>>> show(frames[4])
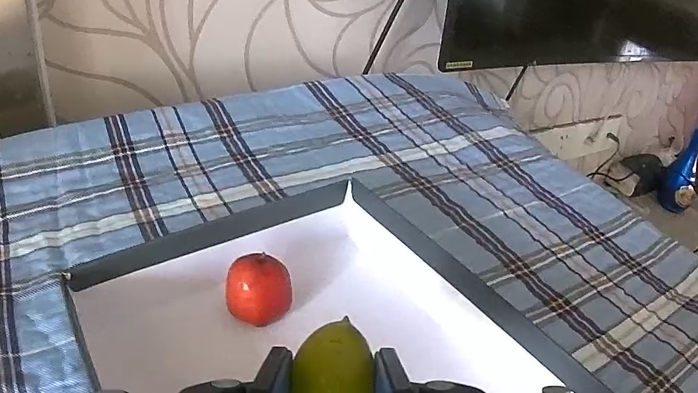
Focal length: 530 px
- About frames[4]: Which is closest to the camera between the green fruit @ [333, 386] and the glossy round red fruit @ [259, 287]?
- The green fruit
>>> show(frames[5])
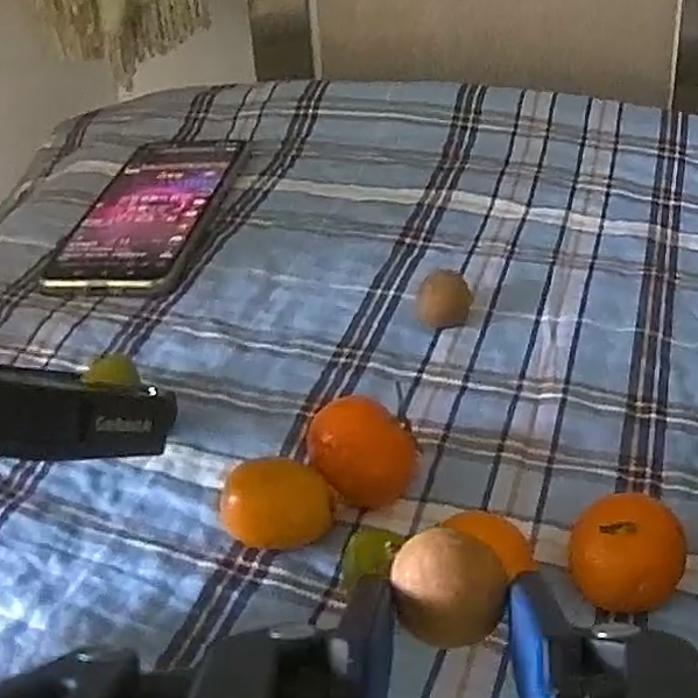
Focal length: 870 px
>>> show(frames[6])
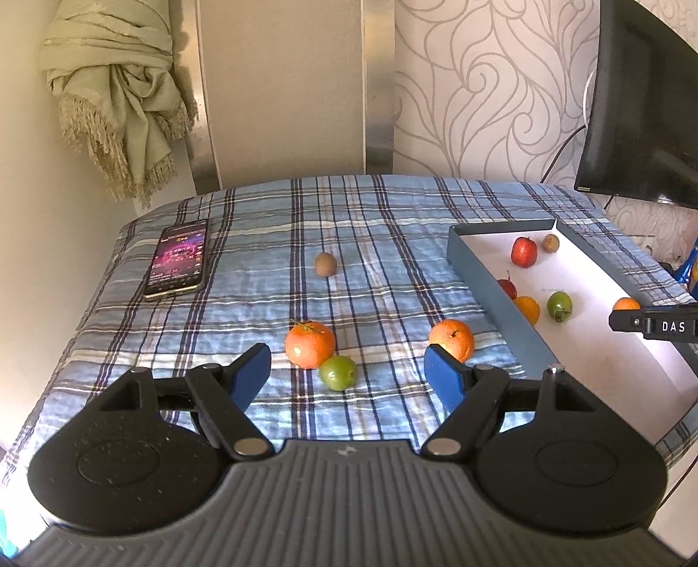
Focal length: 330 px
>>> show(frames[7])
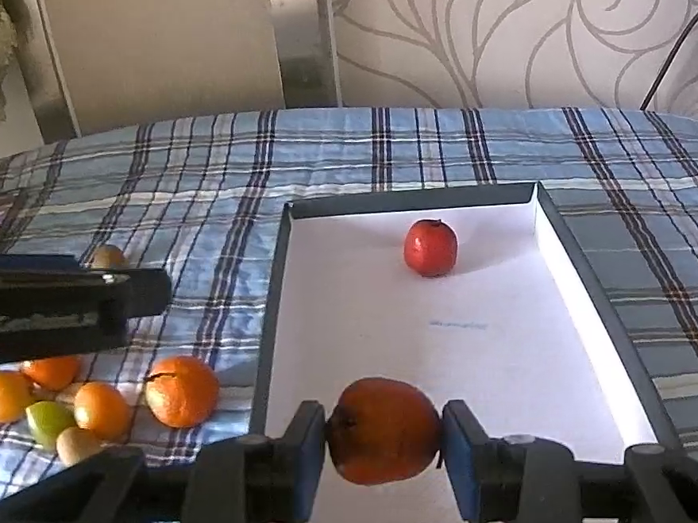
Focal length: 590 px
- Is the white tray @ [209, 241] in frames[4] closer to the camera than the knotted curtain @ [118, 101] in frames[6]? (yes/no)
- Yes
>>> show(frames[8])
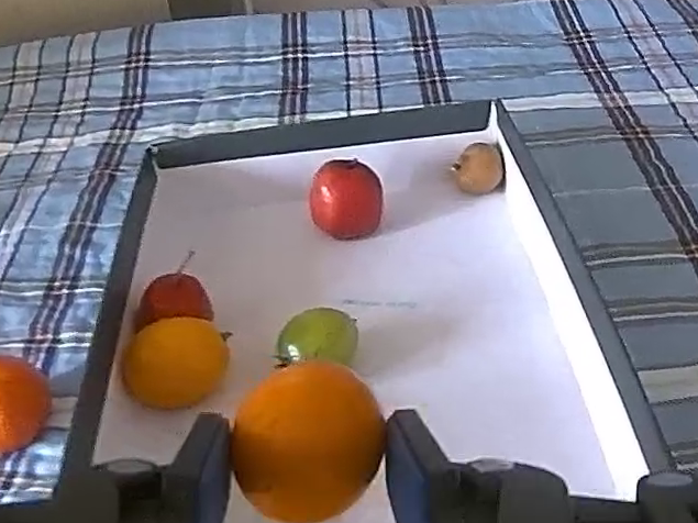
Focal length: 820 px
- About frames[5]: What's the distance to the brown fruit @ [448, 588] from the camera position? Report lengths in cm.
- 13.2 centimetres
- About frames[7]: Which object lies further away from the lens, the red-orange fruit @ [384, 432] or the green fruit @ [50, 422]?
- The green fruit
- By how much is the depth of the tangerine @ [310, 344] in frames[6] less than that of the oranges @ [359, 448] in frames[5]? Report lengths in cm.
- 4.9 centimetres
